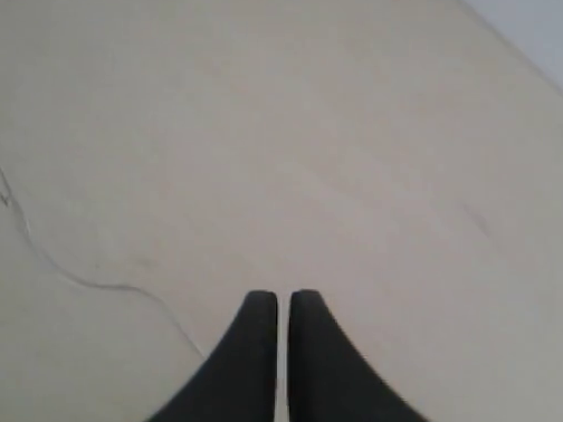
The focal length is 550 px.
Give me the range from the camera to point (267, 155). [centimetres] Format: JSON Answer: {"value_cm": 41.1}
need distance point (353, 50) to point (127, 165)
[centimetres] Format: JSON Answer: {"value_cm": 19.7}
distance from camera to point (61, 266)? [centimetres] Format: JSON Answer: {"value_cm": 38.1}
What's the camera depth reading for point (127, 165)? [centimetres] Format: JSON Answer: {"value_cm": 39.7}
how far away is point (76, 8) from point (266, 49)
[centimetres] Format: JSON Answer: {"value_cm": 14.7}
If I'm looking through this camera, how far away is point (266, 49)? [centimetres] Format: JSON Answer: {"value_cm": 42.5}
